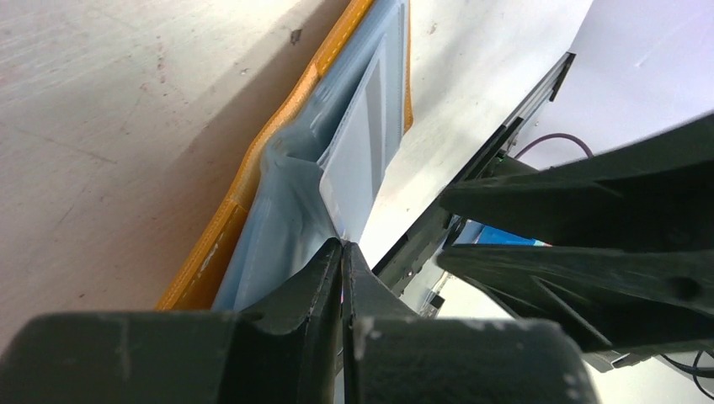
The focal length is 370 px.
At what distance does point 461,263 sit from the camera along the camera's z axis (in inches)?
5.76

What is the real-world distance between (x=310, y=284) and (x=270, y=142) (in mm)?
38

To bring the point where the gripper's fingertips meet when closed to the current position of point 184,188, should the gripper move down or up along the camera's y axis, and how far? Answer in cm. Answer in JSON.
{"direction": "up", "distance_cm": 2.2}

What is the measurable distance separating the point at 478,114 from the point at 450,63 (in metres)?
0.126

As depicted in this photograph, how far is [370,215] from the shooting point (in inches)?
9.54

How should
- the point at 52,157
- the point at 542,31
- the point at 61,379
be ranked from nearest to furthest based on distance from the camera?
the point at 61,379 → the point at 52,157 → the point at 542,31

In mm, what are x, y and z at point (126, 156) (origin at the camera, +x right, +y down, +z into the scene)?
(-54, -12, 86)

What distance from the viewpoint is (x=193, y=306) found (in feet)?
0.283

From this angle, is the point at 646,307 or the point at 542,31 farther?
the point at 542,31

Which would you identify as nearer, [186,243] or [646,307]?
[186,243]

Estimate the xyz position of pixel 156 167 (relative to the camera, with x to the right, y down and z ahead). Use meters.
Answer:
(-0.052, -0.010, 0.094)

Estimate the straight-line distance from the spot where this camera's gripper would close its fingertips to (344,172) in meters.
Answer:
0.045

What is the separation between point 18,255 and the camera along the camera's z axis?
0.078m

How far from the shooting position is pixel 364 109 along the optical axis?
0.111m

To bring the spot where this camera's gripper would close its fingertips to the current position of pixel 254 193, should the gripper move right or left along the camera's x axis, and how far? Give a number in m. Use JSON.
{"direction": "left", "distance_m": 0.021}

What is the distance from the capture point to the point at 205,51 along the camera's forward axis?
0.088 metres

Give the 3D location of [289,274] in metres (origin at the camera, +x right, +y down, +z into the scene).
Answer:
(-0.020, 0.020, 0.108)

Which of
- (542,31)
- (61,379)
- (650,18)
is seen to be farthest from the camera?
(650,18)

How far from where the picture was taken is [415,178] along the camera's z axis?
27.6cm

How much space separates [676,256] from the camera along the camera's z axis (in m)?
0.122

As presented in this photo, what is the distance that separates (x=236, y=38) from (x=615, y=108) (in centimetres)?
72.9

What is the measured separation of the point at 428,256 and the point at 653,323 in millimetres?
370

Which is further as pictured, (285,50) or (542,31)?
(542,31)

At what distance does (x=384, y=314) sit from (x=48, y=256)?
0.256 ft

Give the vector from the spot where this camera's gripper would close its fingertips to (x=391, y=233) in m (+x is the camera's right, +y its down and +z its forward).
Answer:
(0.035, 0.005, 0.151)

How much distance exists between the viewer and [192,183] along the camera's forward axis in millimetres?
106

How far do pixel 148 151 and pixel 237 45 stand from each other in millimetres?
35
